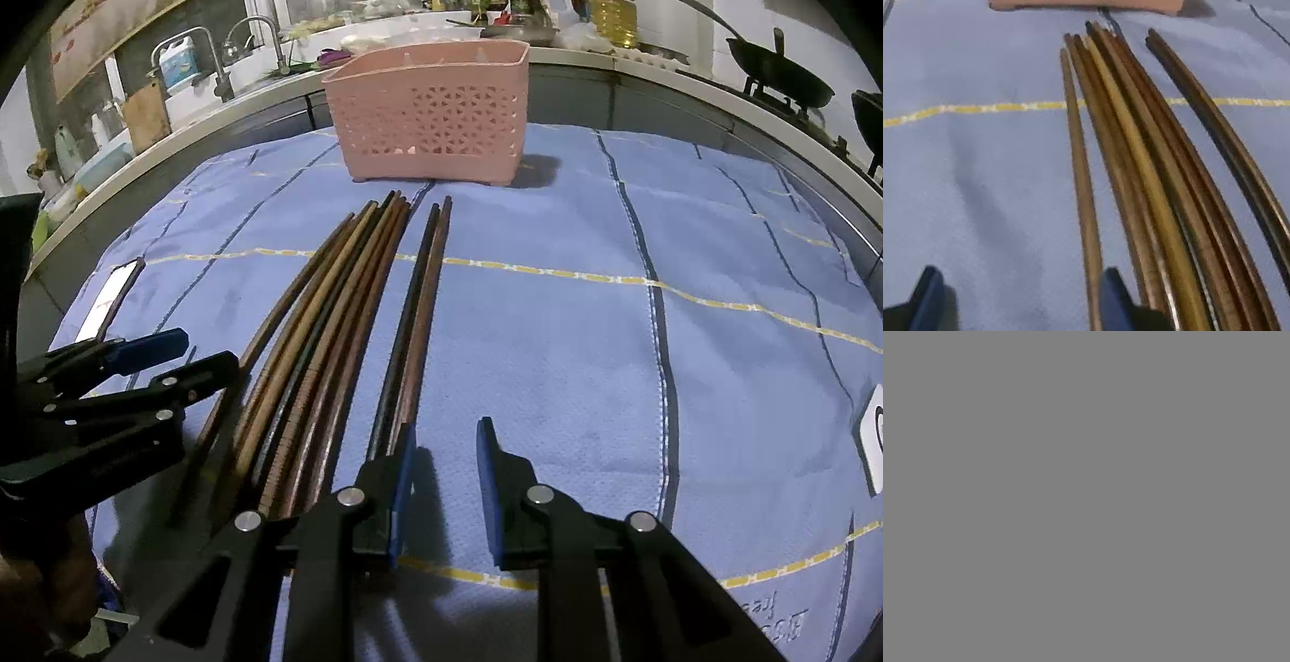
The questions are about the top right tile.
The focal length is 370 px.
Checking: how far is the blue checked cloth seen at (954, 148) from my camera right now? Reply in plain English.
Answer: 6.2 inches.
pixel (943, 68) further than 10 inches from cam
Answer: no
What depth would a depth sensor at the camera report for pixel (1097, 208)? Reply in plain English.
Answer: The depth is 6.0 inches.
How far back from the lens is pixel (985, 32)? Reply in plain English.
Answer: The camera is 8.8 inches from pixel (985, 32).
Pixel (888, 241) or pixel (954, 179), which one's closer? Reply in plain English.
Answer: Pixel (888, 241).
